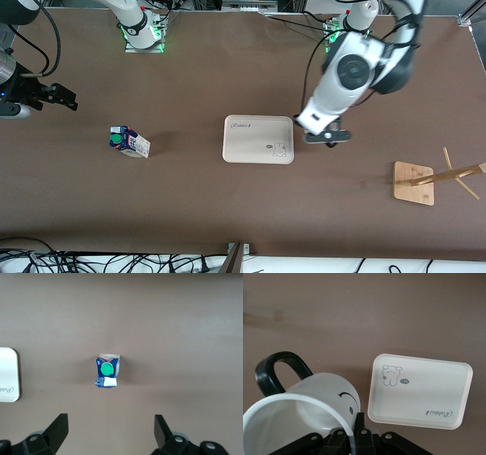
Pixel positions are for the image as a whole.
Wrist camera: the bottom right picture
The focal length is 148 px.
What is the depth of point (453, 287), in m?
0.418
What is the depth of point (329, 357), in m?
0.447
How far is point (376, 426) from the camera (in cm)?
48.0
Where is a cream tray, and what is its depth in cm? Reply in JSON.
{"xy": [421, 390], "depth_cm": 46.2}
